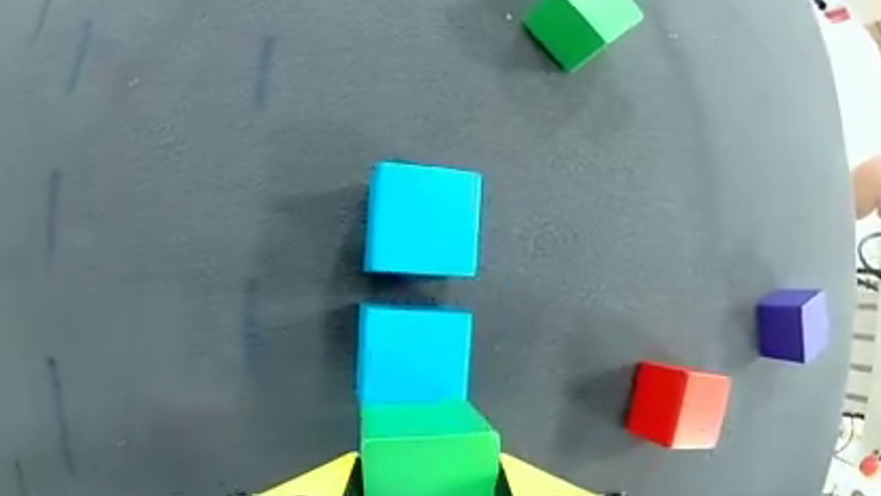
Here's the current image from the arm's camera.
Between the purple cube at (794, 317) and the blue cube at (422, 206), the greater distance from the camera belongs to the purple cube.
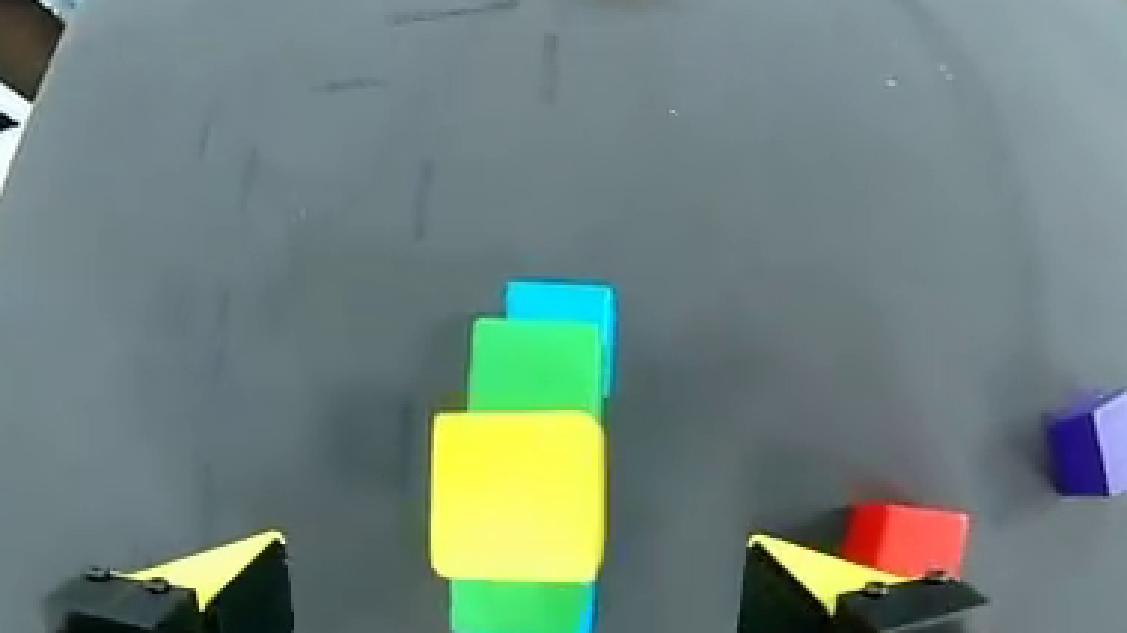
Between the green cube at (527, 364) and the yellow cube at (515, 474), the greater distance from the camera belongs to the green cube.
